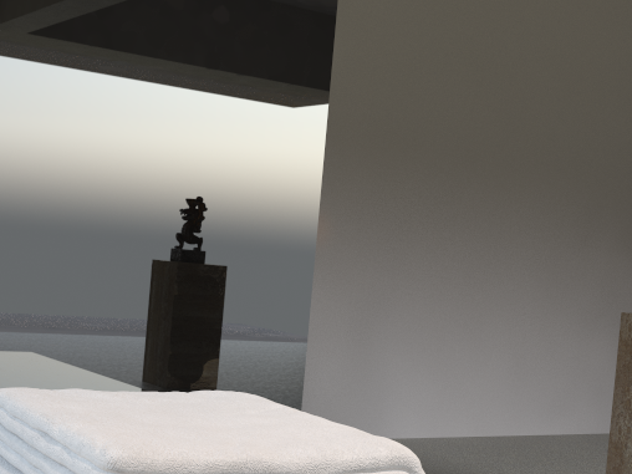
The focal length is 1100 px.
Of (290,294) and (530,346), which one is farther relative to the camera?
(530,346)

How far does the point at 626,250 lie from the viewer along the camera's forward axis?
19.2ft

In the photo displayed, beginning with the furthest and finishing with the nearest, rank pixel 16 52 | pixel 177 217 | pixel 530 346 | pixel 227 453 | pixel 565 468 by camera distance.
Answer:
pixel 530 346
pixel 565 468
pixel 177 217
pixel 16 52
pixel 227 453

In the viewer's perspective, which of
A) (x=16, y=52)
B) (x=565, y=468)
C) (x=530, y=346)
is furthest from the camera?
(x=530, y=346)

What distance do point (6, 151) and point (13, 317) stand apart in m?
0.60

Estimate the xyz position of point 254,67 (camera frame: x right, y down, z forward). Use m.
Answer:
(-0.25, -0.68, 4.48)

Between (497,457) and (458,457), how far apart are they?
0.66ft

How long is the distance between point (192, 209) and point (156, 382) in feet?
2.28

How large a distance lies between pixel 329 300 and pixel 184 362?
2.42ft

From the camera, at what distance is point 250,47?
447 cm

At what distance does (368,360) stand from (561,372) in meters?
1.25

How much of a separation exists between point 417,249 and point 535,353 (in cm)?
95

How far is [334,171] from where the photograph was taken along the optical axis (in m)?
4.74

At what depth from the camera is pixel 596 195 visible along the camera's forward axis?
5.71m

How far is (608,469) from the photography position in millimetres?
3552

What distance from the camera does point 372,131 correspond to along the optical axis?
15.9 ft

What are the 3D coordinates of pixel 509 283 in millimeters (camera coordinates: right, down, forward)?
(932, 224, 5372)

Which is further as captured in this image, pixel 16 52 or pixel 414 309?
pixel 414 309

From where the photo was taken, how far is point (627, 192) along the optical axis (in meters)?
5.85

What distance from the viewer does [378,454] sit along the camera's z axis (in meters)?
0.92

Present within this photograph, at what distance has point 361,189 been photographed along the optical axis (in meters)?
4.83

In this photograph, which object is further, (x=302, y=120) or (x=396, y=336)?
(x=396, y=336)

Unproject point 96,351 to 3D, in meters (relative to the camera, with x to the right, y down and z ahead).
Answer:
(-0.83, 0.43, 4.12)
